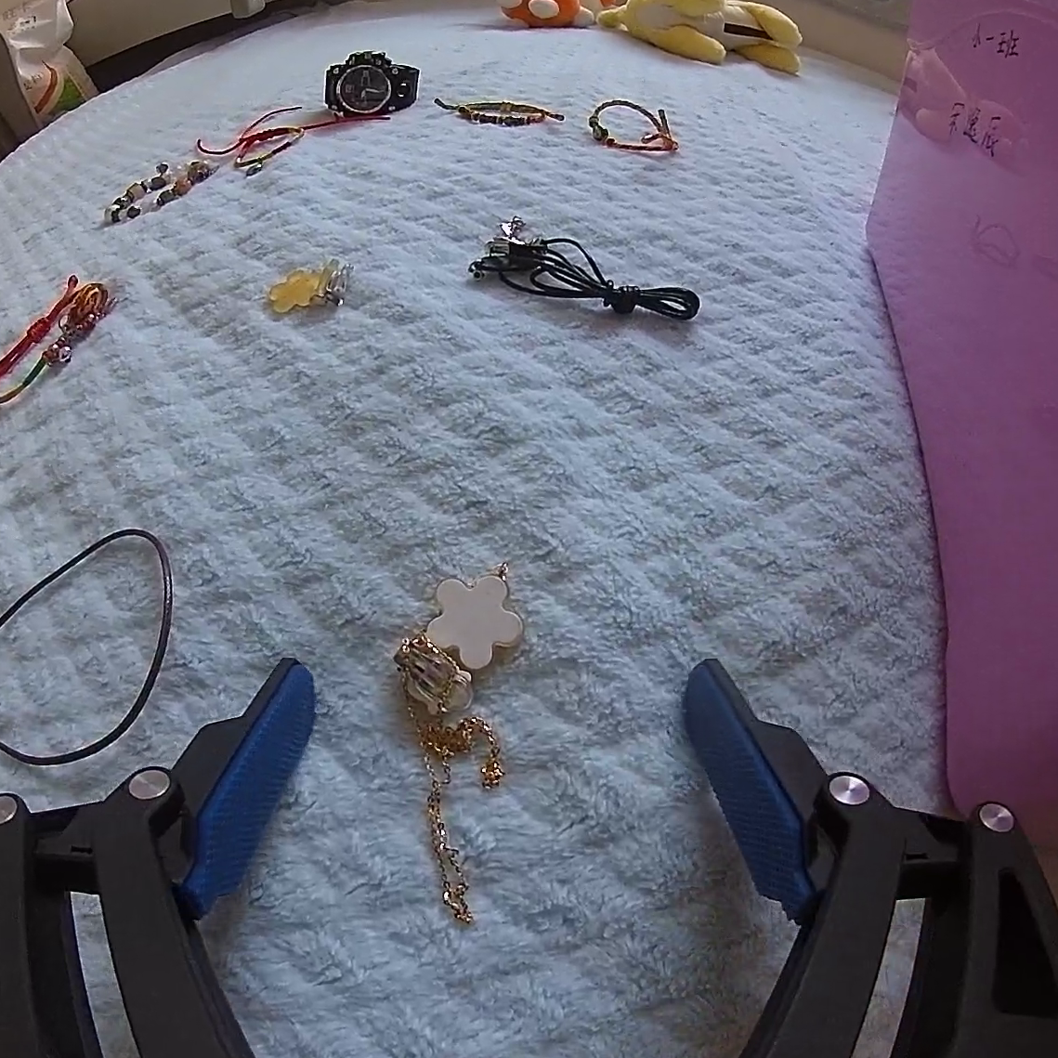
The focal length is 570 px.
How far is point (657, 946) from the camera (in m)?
0.084
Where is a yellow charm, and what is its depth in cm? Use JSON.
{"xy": [306, 286], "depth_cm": 18.3}
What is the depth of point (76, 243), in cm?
23.5
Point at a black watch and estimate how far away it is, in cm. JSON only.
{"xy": [371, 84], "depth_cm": 29.7}
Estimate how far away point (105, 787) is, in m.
0.097
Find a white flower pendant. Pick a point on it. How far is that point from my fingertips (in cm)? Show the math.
Where the fingertips would meet: pixel (503, 691), depth ≈ 12.9 cm
White flower pendant: pixel (473, 620), depth ≈ 12.0 cm
Ahead = object depth - fingertip depth = 12.0 - 12.9 = -0.9 cm
Right of the fingertips ≈ -0.6 cm
Down from the fingertips ≈ -1.8 cm
Total distance = √(ahead² + right² + down²) = √((-0.9)² + (-0.6)² + (-1.8)²) = 2.1 cm
